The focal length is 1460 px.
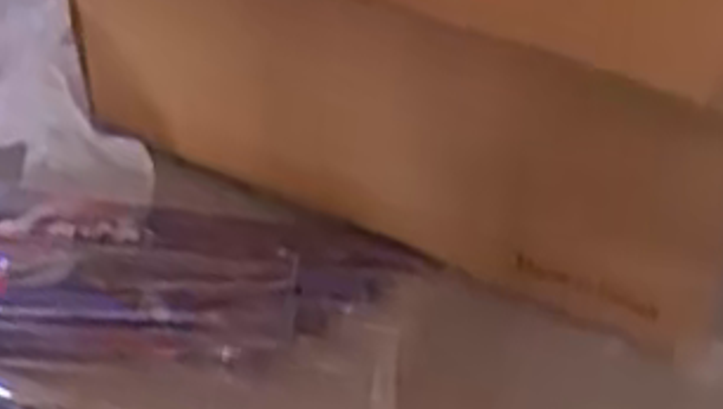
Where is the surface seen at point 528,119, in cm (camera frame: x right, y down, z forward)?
(11.7, -6.0, 104.2)

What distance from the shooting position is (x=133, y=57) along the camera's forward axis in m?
1.22

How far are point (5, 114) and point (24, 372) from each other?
0.26 meters

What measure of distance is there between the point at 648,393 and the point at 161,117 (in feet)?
1.56

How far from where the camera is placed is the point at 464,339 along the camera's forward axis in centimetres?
123.8

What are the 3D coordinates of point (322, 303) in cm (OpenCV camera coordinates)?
(-3.2, 8.0, 117.6)

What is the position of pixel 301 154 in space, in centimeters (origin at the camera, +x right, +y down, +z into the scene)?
(-4.9, -4.0, 118.5)

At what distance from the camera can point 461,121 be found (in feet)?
3.47

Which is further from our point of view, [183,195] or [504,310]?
[183,195]

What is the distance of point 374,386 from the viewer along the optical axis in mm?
1163

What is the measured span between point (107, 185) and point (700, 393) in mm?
544

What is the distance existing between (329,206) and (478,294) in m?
0.14

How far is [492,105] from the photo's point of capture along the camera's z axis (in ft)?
3.38

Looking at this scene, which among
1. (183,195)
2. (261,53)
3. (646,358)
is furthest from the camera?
(183,195)

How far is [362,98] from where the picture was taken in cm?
106.4

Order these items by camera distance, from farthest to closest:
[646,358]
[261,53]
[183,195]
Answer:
[183,195], [646,358], [261,53]

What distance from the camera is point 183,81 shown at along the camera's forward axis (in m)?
1.19

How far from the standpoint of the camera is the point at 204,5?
3.475 ft

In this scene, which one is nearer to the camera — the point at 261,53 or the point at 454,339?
the point at 261,53

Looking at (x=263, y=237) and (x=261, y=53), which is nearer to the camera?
(x=261, y=53)

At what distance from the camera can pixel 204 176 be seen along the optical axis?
1326 mm

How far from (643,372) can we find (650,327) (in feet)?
0.15

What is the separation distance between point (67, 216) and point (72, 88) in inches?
4.85
